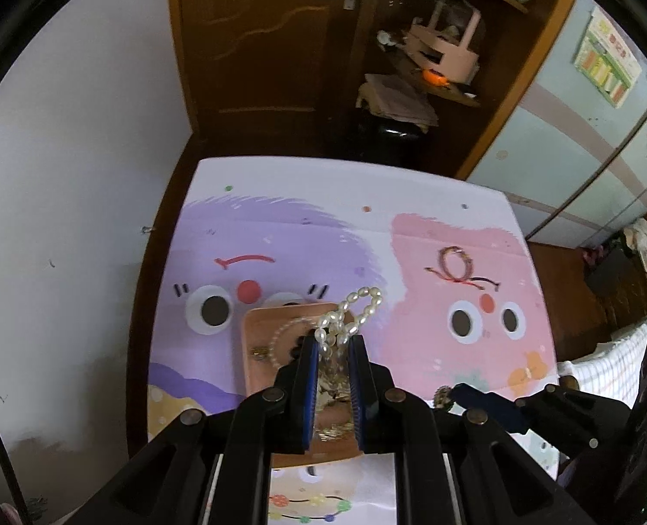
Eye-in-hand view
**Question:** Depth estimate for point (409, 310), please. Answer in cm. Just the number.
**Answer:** 35.1

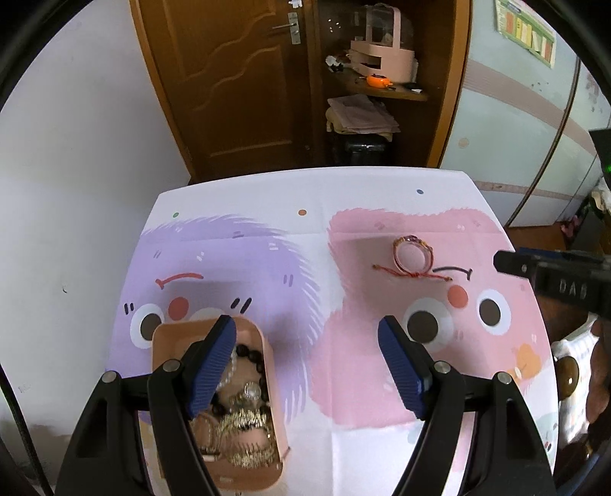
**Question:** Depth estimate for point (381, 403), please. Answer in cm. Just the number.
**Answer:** 20.0

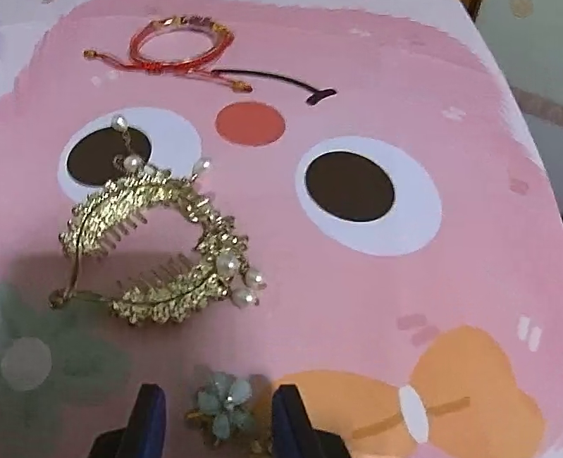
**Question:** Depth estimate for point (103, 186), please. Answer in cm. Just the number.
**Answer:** 17.7

